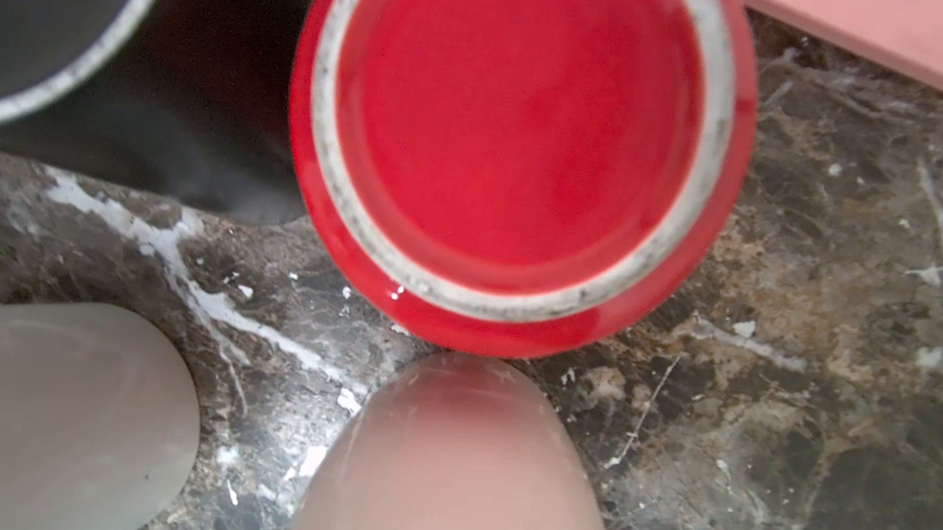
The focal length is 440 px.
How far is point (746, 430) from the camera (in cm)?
15.5
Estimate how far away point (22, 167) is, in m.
0.171
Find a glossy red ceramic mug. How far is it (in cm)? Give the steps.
Location: (523, 125)
Endpoints: (292, 139), (753, 139)
Apparent span = 753 - 292 = 461 px
Real span ≈ 7.8 cm
Depth = focal length × real span / apparent span = 440 × 7.8 / 461 = 7.4 cm
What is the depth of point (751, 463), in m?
0.155
